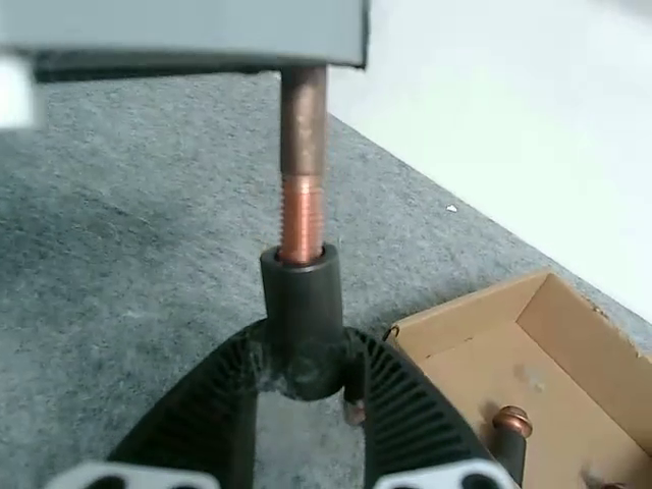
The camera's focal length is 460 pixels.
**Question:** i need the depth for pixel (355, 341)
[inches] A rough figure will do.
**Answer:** 4 in

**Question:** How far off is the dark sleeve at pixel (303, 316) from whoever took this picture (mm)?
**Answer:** 100 mm

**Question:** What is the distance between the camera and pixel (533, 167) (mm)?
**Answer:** 432 mm

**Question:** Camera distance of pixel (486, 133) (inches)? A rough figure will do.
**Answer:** 18 in

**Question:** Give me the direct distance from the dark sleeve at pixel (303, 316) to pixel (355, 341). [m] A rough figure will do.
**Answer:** 0.02 m

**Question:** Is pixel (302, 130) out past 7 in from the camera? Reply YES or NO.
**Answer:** NO

